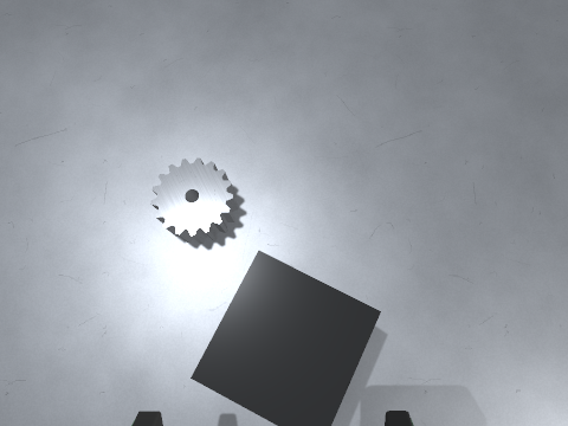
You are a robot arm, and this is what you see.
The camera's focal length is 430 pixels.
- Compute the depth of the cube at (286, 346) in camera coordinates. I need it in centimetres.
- 14.7 centimetres
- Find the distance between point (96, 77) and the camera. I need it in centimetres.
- 23.3 centimetres
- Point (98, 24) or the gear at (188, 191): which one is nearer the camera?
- the gear at (188, 191)
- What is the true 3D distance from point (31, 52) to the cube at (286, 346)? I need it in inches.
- 8.4 inches
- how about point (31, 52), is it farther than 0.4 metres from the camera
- nope
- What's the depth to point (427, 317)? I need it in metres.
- 0.196 metres
